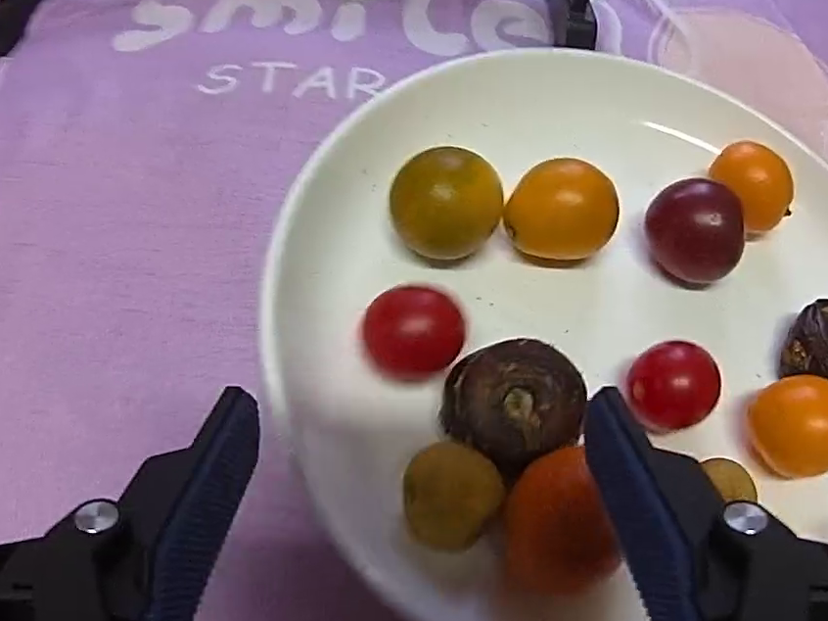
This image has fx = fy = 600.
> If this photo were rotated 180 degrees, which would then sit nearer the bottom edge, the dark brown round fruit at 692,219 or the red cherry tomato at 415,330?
The dark brown round fruit.
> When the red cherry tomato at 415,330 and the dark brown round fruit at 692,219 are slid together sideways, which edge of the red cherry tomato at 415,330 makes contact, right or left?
Right.
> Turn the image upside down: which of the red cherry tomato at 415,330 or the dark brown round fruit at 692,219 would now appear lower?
The dark brown round fruit.
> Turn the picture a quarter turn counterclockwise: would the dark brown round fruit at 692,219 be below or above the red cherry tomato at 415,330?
Above.
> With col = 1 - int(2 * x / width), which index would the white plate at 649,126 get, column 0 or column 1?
Column 0.
